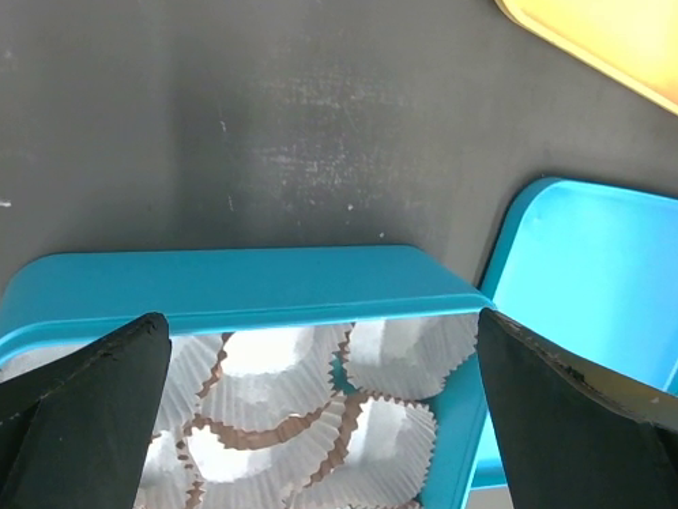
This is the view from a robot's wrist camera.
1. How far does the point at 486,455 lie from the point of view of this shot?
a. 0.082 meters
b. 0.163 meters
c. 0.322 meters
c. 0.322 meters
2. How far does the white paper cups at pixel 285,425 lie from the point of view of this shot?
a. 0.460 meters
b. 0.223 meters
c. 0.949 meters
b. 0.223 meters
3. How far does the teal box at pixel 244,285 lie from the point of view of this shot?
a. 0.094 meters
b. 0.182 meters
b. 0.182 meters
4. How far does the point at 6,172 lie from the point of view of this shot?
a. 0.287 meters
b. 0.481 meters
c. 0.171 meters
c. 0.171 meters
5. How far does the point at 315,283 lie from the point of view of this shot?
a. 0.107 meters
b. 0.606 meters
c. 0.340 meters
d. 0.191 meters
d. 0.191 meters
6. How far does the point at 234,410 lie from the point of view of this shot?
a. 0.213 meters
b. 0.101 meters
a. 0.213 meters
